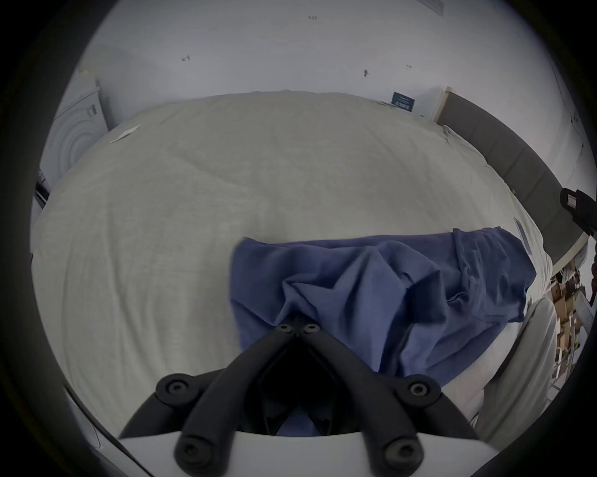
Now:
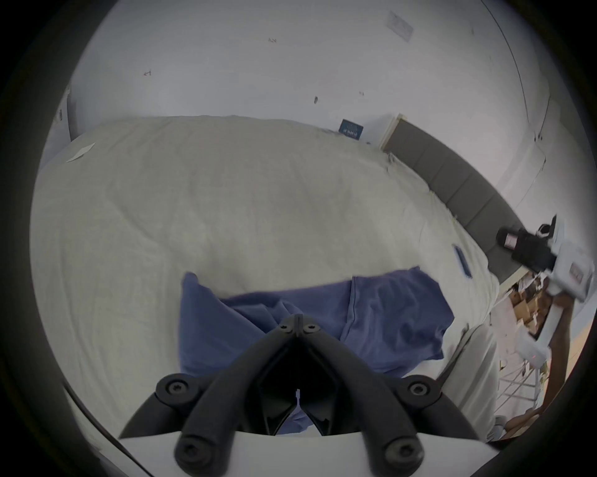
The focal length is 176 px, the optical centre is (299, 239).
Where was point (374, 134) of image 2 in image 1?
[426, 107]
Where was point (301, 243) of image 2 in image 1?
[401, 195]
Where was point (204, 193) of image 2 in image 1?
[289, 145]
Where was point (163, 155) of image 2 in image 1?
[228, 120]
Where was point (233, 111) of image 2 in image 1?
[283, 88]
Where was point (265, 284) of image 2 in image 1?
[381, 230]
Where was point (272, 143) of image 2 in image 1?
[337, 110]
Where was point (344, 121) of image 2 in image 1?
[395, 94]
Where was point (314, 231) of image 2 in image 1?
[408, 185]
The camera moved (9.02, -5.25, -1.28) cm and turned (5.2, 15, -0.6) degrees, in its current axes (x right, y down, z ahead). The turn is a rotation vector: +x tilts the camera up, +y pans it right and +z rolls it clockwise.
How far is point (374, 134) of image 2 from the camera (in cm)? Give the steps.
Match in image 1: (426, 107)
Lens distortion: too large to triangulate
Depth ≈ 106.6 cm
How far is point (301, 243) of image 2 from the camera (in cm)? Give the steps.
Match in image 1: (401, 195)
Lens distortion: too large to triangulate
Depth ≈ 29.5 cm
